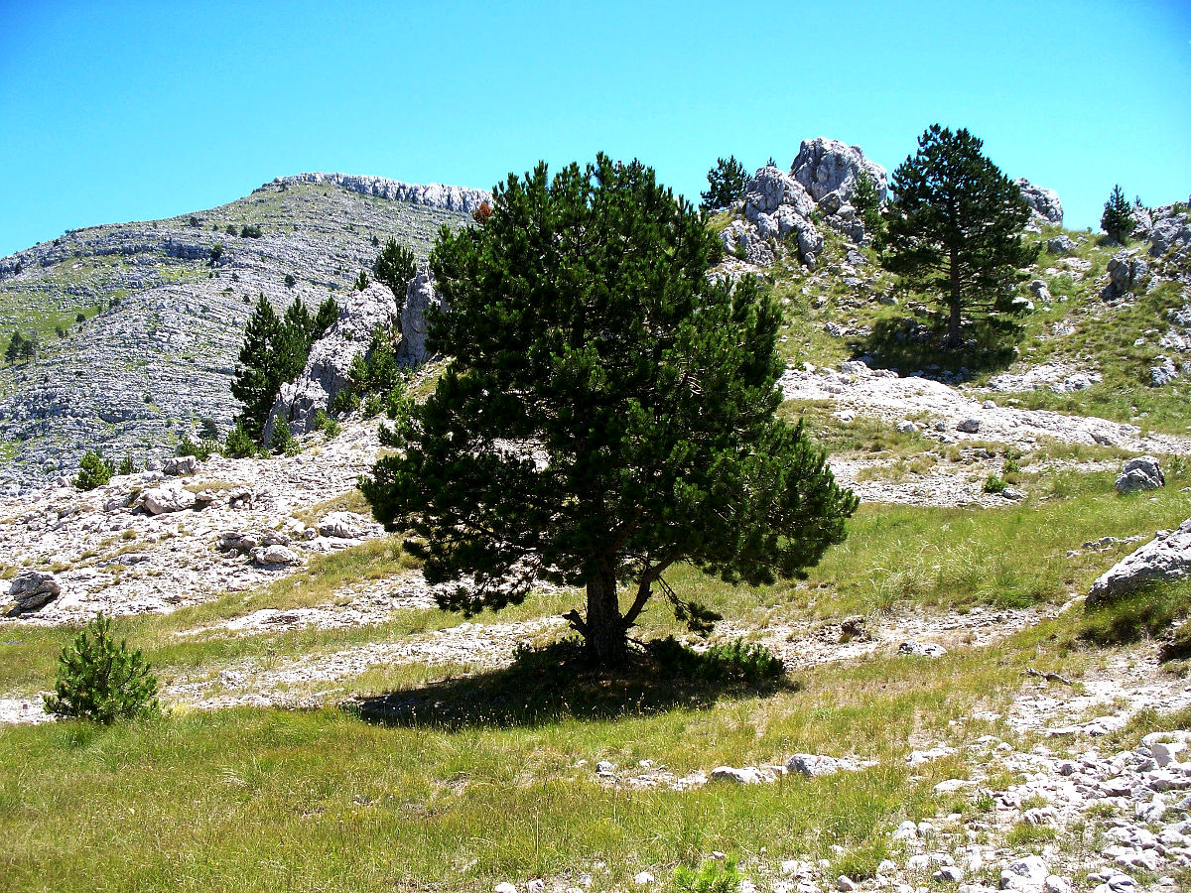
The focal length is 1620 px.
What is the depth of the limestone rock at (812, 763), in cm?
1070.0
